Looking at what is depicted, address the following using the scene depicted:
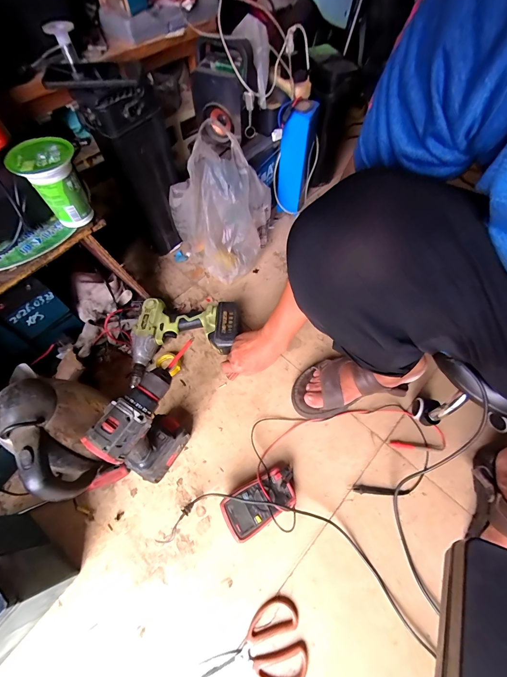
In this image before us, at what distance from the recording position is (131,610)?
0.492m

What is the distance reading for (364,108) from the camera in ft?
3.843

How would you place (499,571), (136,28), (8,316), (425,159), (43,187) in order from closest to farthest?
(499,571)
(425,159)
(43,187)
(8,316)
(136,28)

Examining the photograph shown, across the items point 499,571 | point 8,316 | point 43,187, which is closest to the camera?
point 499,571

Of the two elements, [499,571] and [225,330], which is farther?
[225,330]

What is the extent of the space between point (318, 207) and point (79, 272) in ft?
2.157

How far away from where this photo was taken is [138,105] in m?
0.576

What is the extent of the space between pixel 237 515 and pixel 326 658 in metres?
0.249

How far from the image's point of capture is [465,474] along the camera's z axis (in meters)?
0.586

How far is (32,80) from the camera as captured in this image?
0.551m

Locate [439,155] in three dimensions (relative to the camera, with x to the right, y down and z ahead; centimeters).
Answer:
(15.1, -14.8, 23.6)

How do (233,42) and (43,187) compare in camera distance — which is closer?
(43,187)

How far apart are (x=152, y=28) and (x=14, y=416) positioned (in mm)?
795

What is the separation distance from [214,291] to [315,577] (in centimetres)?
65.5

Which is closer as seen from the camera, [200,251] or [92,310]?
[92,310]

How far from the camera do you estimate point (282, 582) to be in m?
0.505

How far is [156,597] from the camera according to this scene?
0.499m

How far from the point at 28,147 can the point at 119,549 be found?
2.209 ft

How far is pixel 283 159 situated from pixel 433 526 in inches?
35.83

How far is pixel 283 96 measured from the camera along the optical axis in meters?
0.776

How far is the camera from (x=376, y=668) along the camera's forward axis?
454mm

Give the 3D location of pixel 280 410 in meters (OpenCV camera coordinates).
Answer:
(0.060, 0.158, 0.640)

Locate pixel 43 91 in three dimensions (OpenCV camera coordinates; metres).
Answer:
(-0.390, -0.459, 0.558)
